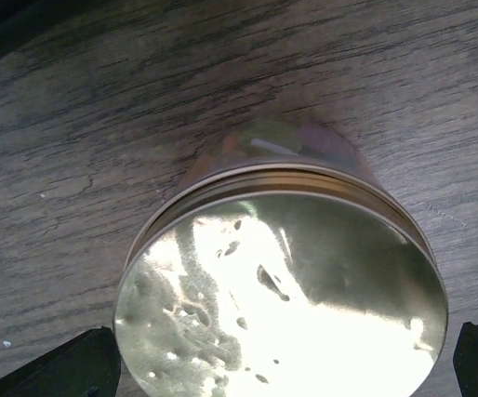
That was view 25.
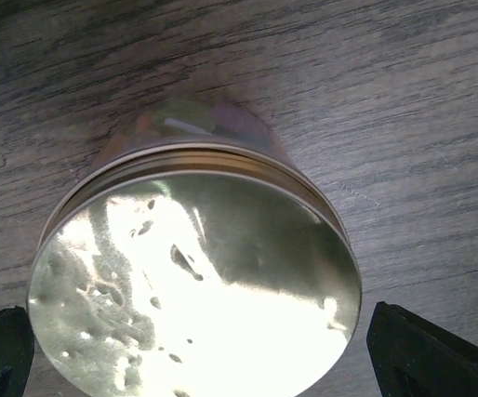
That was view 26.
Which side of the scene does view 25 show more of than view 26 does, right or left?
left

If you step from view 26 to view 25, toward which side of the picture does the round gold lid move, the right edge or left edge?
right edge

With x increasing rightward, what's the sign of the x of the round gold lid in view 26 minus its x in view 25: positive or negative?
negative

